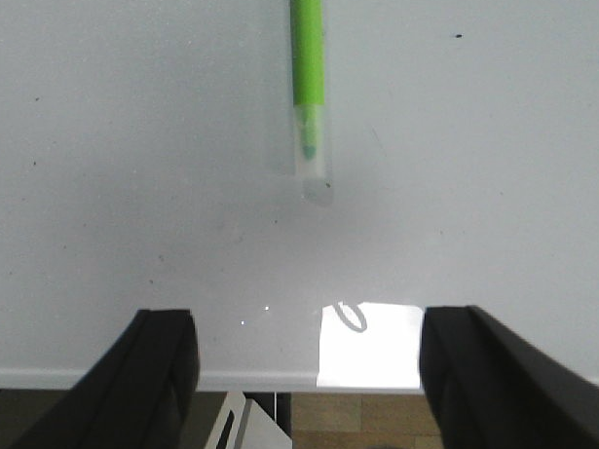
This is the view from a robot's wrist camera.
<question>From where this photo was taken, how far away is the surface at (508, 372) (mm)? Answer in a sentence.</question>
<answer>It's roughly 86 millimeters from the lens.</answer>
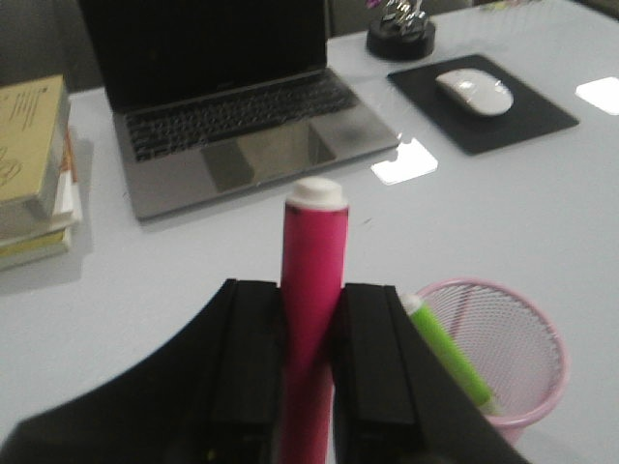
<question>From where this photo was taken, how far away is the surface at (85, 363) (mm)? Answer in a sentence.</question>
<answer>It's roughly 364 millimeters from the lens.</answer>
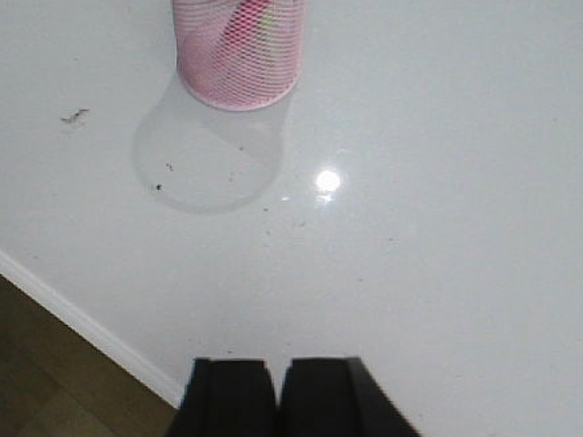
<question>From where this photo was taken, how far away is the surface at (332, 106) (mm)? Answer in a sentence.</question>
<answer>It's roughly 431 millimeters from the lens.</answer>
